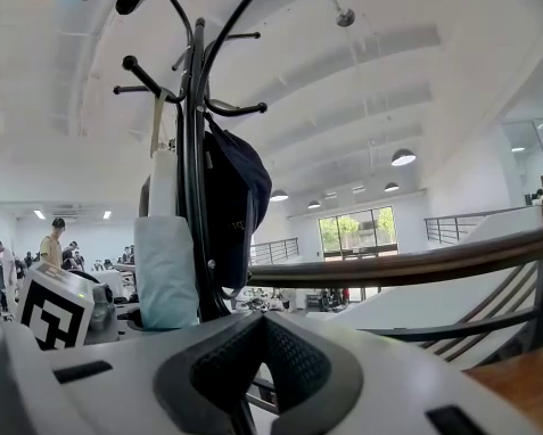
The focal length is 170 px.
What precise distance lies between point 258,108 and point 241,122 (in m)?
3.692

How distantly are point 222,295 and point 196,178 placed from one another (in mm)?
173

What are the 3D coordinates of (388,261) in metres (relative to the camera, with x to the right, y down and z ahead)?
(0.319, 0.113, 0.409)

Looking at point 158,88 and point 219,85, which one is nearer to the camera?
point 158,88

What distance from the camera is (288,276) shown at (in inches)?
21.23

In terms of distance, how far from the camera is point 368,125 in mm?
3485

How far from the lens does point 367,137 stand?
3812 millimetres

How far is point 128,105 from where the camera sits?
212.2 centimetres

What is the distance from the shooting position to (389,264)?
40.0 cm

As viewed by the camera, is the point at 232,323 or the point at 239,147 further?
the point at 239,147

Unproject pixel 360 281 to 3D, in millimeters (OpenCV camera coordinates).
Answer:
(247, 174, 429)

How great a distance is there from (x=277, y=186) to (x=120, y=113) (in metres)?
4.434

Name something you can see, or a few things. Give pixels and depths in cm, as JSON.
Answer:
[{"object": "dark blue bag", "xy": [237, 195], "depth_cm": 25.6}, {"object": "black coat stand", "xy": [196, 115], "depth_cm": 24.5}, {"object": "umbrella", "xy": [164, 251], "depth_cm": 15.7}]

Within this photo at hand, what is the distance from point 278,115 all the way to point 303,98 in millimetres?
631

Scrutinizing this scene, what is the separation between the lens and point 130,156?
311.0 centimetres

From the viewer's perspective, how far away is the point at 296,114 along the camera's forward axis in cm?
338.0

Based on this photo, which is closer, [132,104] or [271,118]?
[132,104]

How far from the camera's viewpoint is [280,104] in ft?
10.246
